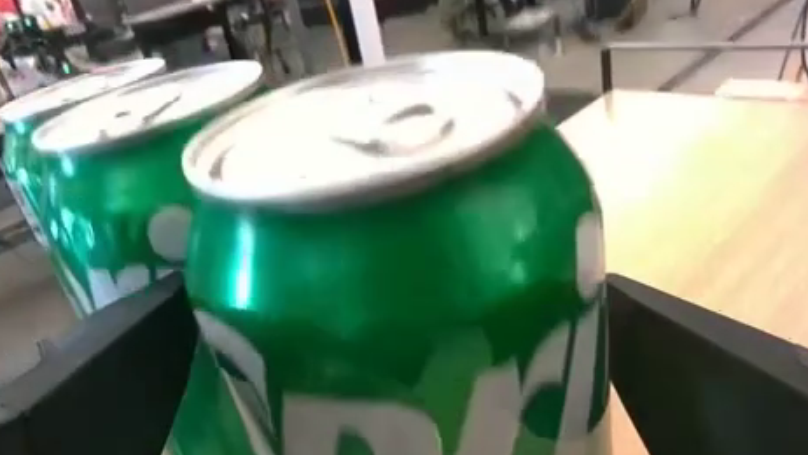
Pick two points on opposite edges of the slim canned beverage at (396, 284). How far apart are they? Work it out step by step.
Physical span ≈ 6.2 cm
Endpoints: (190, 291), (604, 277)
Span in pixels = sqrt((604 - 190)^2 + (291 - 277)^2) = 414 px
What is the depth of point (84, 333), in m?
0.078
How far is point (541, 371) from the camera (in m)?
0.079
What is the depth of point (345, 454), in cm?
7.9
